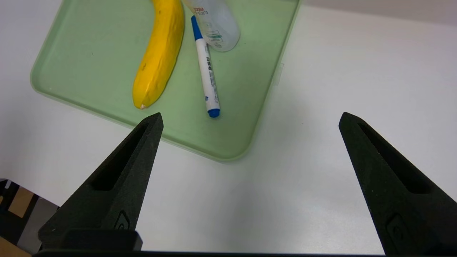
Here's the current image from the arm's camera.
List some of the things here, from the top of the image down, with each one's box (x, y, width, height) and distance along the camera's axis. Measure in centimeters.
1. green tray: [31, 0, 269, 160]; 36.4 cm
2. yellow banana: [132, 0, 52, 109]; 29.3 cm
3. clear plastic bottle: [182, 0, 58, 52]; 25.7 cm
4. blue and white marker: [191, 16, 29, 102]; 28.4 cm

